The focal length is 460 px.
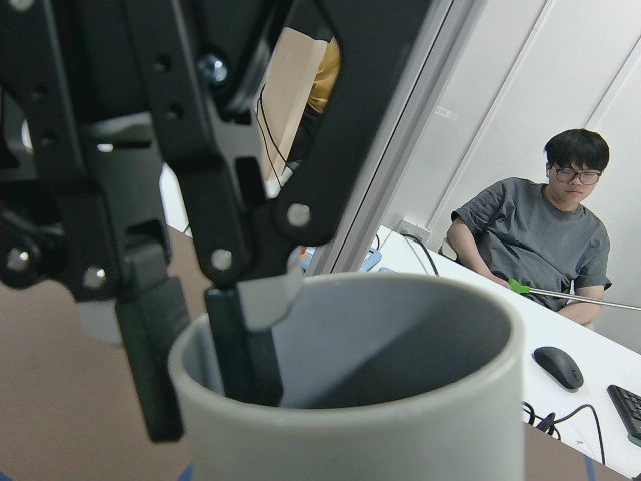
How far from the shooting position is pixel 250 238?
107 millimetres

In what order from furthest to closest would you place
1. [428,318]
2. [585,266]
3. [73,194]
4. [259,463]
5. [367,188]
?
[585,266]
[367,188]
[428,318]
[73,194]
[259,463]

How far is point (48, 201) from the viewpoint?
0.122 m

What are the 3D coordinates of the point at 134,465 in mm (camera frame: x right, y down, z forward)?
(-154, 186, 380)

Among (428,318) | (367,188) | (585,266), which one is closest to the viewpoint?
(428,318)

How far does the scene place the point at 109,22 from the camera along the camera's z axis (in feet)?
0.331

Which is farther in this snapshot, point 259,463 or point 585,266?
point 585,266

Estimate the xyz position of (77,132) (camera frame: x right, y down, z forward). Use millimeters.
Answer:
(-56, -24, 106)

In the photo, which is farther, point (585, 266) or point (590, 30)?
point (590, 30)

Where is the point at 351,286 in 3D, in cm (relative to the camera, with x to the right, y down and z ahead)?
(0.9, 1.5, 14.8)

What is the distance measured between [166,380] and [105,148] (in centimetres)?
6.3

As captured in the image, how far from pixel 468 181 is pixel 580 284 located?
33.31 inches

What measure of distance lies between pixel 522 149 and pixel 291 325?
2.388 metres

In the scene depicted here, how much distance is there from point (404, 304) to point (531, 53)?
2.365 metres

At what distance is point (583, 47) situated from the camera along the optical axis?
2057 mm

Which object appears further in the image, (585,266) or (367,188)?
(585,266)

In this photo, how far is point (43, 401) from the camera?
40.0 centimetres

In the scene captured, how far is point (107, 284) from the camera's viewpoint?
115 mm

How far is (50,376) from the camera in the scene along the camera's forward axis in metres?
0.423

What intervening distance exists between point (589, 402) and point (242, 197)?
3.379 ft

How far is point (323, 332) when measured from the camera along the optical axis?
149mm

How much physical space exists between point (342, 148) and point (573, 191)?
1.683 m

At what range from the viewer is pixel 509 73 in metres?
2.184
